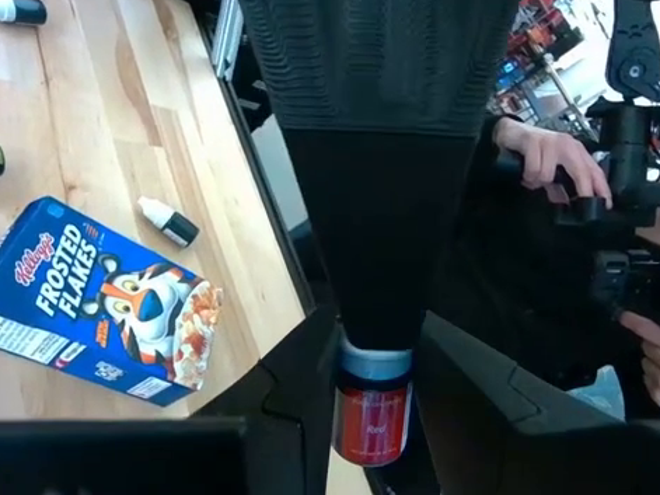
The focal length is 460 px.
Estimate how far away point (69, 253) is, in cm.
24.4
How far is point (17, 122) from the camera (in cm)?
30.1
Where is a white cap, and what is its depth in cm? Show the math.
Pixel: (157, 212)
Edges: (143, 196), (167, 221)
Span in the image = √((167 − 143)² + (221 − 196)²) = 35 px
Real span ≈ 2.6 cm
Depth = focal length × real span / span in the image = 460 × 2.6 / 35 = 34.2 cm
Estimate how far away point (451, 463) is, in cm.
7.8
